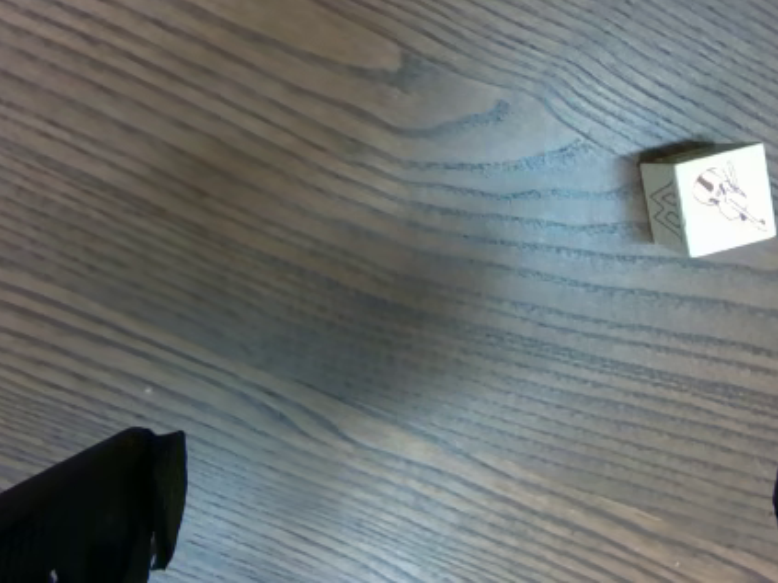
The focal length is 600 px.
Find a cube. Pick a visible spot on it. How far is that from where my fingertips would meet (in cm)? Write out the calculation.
Where the fingertips would meet: at (452, 464), depth ≈ 9.5 cm
Cube: at (707, 184), depth ≈ 18.7 cm
Forward = object depth - fingertip depth = 18.7 - 9.5 = 9.2 cm
Right of the fingertips ≈ 7.9 cm
Down from the fingertips ≈ -5.5 cm
Total distance = sqrt(forward^2 + right^2 + down^2) = sqrt(9.2^2 + 7.9^2 + (-5.5)^2) = 13.3 cm
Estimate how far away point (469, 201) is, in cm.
21.1
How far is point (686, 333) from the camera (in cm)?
22.7
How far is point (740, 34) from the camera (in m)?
0.21
